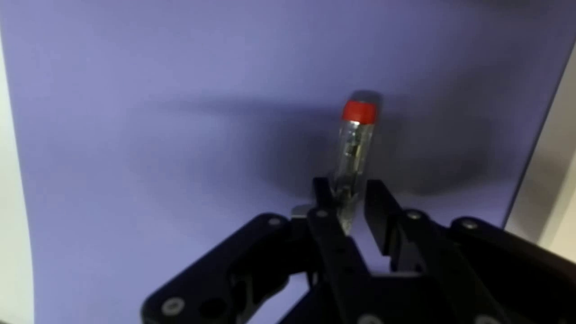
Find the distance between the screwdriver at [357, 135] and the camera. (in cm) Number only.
15.1
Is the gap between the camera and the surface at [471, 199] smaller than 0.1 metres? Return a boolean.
False
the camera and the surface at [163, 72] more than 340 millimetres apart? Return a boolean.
False
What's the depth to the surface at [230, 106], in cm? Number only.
15.9
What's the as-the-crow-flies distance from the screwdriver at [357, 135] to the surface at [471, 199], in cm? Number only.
7.9
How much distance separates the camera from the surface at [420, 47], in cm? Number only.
15.2
